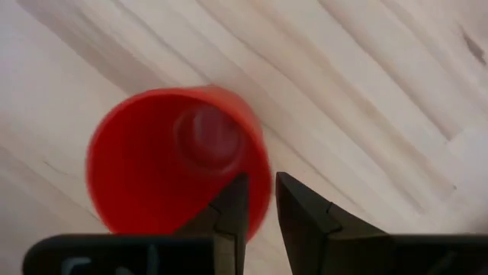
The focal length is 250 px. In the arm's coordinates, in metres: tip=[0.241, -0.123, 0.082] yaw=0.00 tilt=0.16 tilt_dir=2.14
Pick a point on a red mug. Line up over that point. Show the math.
Red mug: at (177, 140)
Where the gripper would land: (265, 137)
Gap right in the picture ≈ -0.069 m
Gap up in the picture ≈ -0.001 m
Picture right, in the arm's axes = (cos(yaw), sin(yaw)) = (cos(0.00), sin(0.00)) = (1.000, 0.000)
Picture up, in the arm's axes = (-sin(yaw), cos(yaw)) = (0.000, 1.000)
Move = gap right × picture right + gap up × picture up = -0.069 × (1.000, 0.000) + (-0.001) × (0.000, 1.000) = (-0.069, -0.001) m
New position = tip + move = (0.241, -0.123) + (-0.069, -0.001) = (0.172, -0.124) m
Length of the move = √((-0.069)² + (-0.001)²) = 0.069 m
Already lined up (within 0.02 m)? 0.069 ≥ 0.02, so no
